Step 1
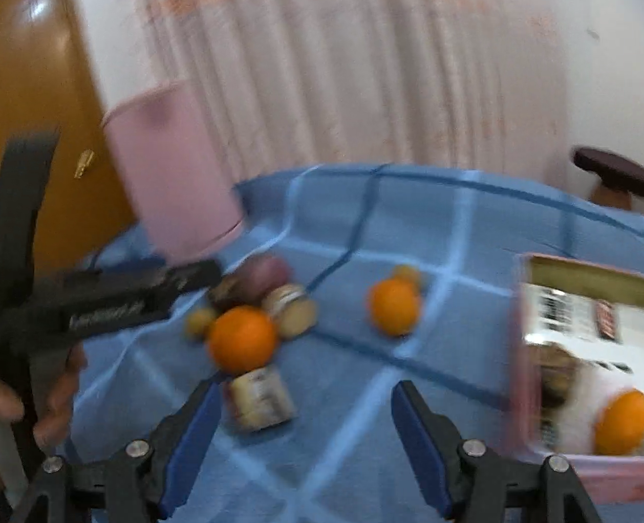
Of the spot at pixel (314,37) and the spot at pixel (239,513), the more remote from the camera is the spot at pixel (314,37).
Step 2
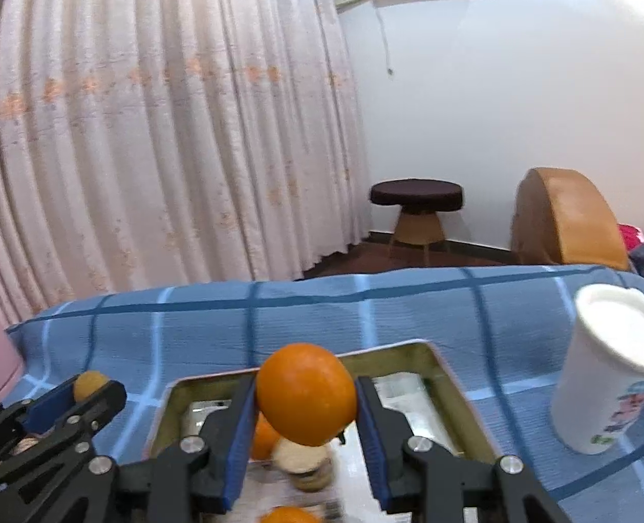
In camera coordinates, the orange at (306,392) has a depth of 97 mm.
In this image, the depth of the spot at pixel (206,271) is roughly 1364 mm.
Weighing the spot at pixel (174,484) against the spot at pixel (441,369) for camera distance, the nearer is the spot at pixel (174,484).
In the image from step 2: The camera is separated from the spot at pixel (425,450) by 68 mm.
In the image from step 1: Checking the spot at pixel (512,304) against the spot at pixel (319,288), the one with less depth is the spot at pixel (512,304).
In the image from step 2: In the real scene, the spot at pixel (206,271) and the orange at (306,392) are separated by 1370 mm, point to point.
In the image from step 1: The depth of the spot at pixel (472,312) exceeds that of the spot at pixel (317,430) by 59 mm.
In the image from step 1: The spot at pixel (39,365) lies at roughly 91 mm from the camera.
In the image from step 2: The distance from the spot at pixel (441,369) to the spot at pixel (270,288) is 177 mm.
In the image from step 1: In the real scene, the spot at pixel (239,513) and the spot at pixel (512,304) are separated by 236 mm, point to point.
